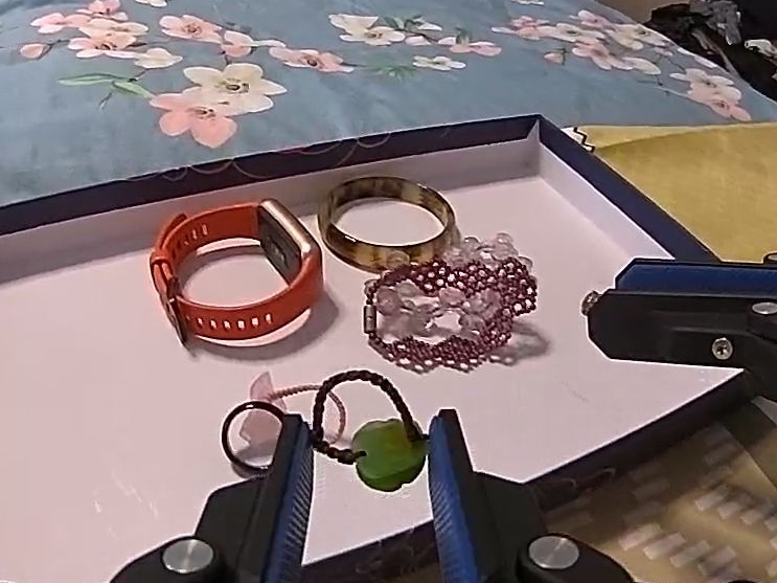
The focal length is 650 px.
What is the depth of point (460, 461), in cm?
10.4
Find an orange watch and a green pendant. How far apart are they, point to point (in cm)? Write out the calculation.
Orange watch: pixel (293, 252), depth ≈ 24.4 cm
Green pendant: pixel (391, 455), depth ≈ 12.4 cm
Gap across the image ≈ 5.4 cm
Depth gap = 24.4 - 12.4 = 12.0 cm
Total distance = sqrt(gap across the image^2 + depth gap^2) = sqrt(5.4^2 + 12.0^2) = 13.2 cm
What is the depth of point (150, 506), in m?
0.179
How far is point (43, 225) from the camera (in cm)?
25.4
